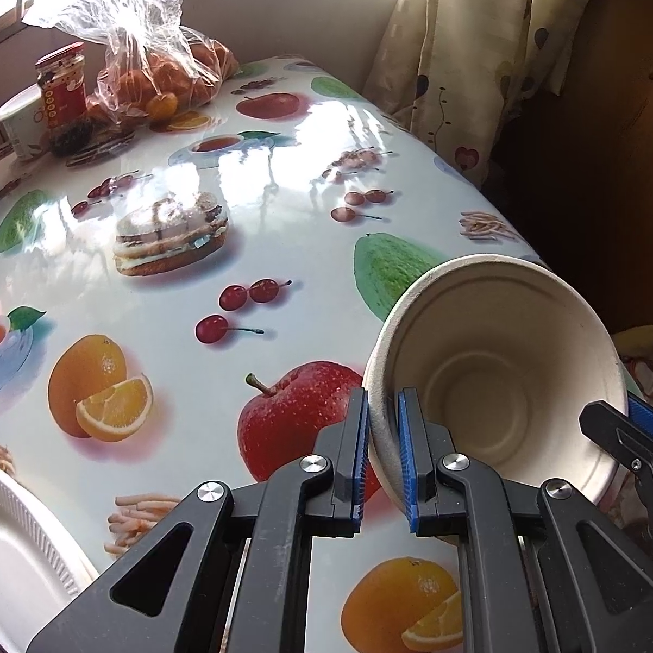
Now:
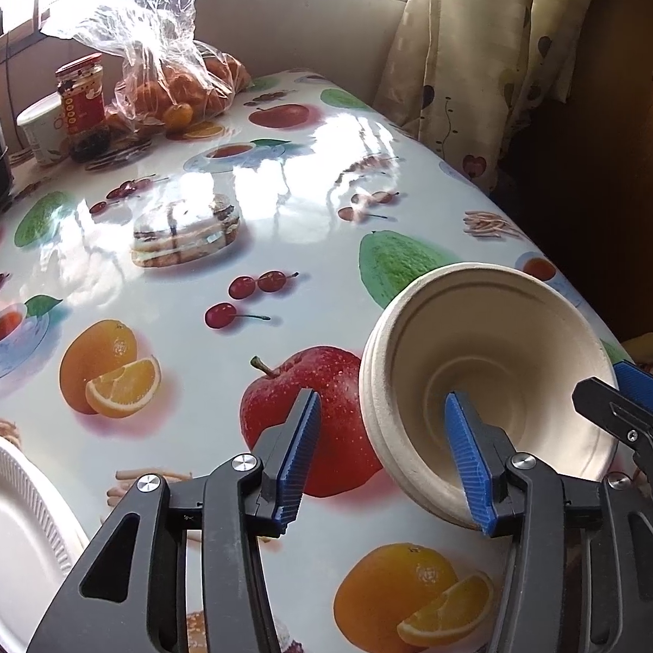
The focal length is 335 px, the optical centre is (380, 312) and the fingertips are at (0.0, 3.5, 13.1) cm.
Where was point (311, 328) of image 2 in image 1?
[306, 342]
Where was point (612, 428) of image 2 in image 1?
[616, 454]
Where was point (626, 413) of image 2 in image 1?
[631, 440]
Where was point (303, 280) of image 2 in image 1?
[296, 288]
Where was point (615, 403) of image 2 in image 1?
[621, 430]
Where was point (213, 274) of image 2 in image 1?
[202, 282]
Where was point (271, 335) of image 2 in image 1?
[265, 350]
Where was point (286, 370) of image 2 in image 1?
[282, 388]
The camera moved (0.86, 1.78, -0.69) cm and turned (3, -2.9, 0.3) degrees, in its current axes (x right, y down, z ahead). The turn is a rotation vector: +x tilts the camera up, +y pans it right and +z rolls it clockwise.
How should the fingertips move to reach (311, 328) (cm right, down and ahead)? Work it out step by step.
In image 1: (306, 342)
Lens distortion: small
With the camera's turn undone = (306, 342) rotated by (-3, 2.9, -0.3) degrees = (323, 360)
Disparity in y = 360 - 328 = 32 px
Pixels from centre = 360 - 312 = 48 px
Depth = (focal length * move down - pixels from centre * move ahead) / disparity = (335 * 1.78 - 48 * (-0.69)) / 32 = (596.3 - (-33.12)) / 32 = 629.42 / 32 = 19.7 cm
Right of the camera = (x - centre x) * depth / focal length = (311 - 380) * 19.7 / 335 = -4.1 cm
Down from the camera = (y - centre y) * depth / focal length = (328 - 312) * 19.7 / 335 = 0.9 cm
Offset = (right, down, depth) - fingertips = (-4.1, 0.9, 19.7) - (0.0, 3.5, 13.1) = (-4.1, -2.6, 6.6) cm
Would closing now pinch that exact spot? no
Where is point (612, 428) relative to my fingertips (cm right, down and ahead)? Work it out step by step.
In image 1: (616, 454)
Lens distortion: too large to triangulate
Depth by eye ~ 11.6 cm
Right of the camera ~ 10.4 cm
Down from the camera ~ 5.2 cm
Offset = (right, down, depth) - fingertips = (10.4, 5.2, 11.6) - (0.0, 3.5, 13.1) = (10.4, 1.7, -1.5) cm
Would closing now pinch that exact spot? no
